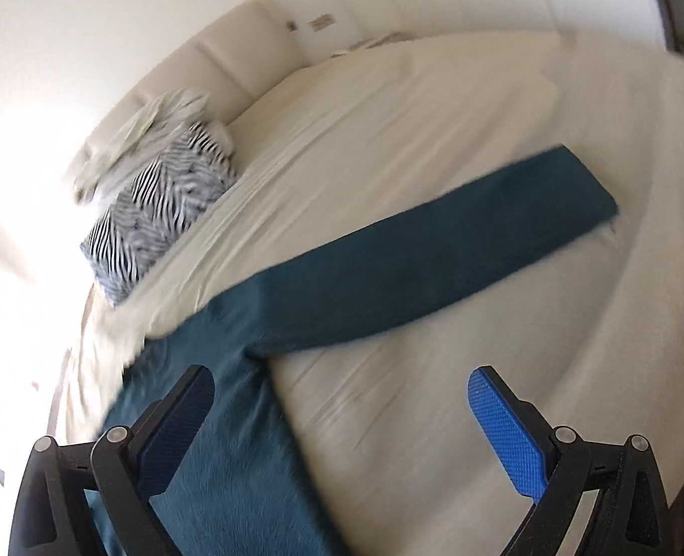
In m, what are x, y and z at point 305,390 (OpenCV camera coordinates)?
(-0.034, 0.102, 0.267)

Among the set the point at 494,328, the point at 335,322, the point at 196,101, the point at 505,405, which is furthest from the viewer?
the point at 196,101

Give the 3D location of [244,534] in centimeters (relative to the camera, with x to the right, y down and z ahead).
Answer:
(-7.8, 20.4, 17.4)

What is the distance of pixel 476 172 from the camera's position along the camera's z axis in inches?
11.27

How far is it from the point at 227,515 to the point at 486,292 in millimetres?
280

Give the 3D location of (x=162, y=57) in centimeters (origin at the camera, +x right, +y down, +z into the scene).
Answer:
(-107.0, -132.2, 126.0)

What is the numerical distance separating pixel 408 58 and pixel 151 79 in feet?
5.065

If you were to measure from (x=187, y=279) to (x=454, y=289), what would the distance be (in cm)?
56.0

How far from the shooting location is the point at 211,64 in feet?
4.477

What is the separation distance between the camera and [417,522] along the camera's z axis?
0.499ft

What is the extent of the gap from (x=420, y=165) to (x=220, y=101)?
1641mm

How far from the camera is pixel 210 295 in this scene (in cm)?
49.4

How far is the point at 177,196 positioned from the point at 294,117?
0.408 meters

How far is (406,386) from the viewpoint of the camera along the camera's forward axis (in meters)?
0.216

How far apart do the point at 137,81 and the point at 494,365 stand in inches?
81.60

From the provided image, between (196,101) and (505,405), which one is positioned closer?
(505,405)

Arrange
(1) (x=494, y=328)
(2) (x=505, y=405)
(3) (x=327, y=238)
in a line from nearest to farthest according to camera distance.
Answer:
1. (2) (x=505, y=405)
2. (1) (x=494, y=328)
3. (3) (x=327, y=238)

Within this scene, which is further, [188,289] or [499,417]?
[188,289]

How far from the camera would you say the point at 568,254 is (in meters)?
0.189

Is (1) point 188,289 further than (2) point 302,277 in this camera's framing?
Yes

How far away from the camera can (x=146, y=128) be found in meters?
0.799

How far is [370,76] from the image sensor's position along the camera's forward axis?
0.662 metres

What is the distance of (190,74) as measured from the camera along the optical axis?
1335 millimetres
